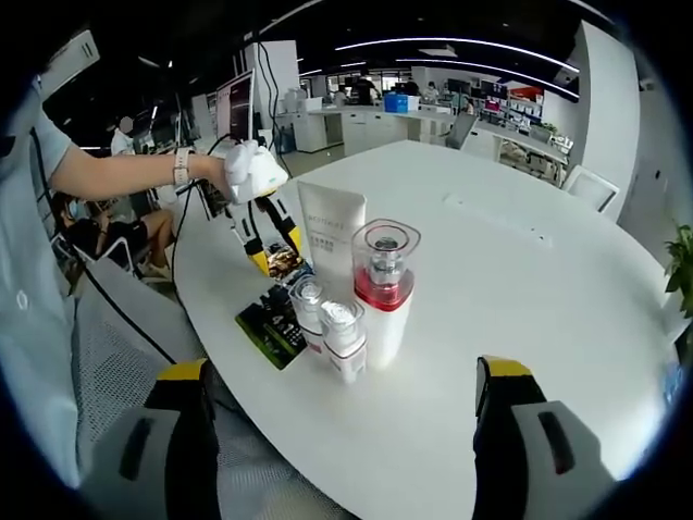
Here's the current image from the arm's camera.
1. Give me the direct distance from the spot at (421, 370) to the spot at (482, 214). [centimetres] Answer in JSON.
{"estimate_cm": 40.1}
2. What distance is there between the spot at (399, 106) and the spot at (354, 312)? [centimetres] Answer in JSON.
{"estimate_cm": 285.8}
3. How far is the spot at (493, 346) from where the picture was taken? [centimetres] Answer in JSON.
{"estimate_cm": 22.9}
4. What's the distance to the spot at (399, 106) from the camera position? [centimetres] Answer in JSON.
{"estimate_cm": 222.7}
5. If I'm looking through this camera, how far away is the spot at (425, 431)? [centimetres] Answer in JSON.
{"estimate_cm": 16.9}
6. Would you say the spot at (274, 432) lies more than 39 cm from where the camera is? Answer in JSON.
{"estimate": false}
